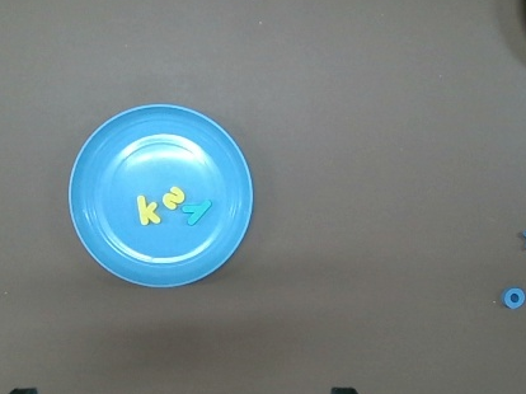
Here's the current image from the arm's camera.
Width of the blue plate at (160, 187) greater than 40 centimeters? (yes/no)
no

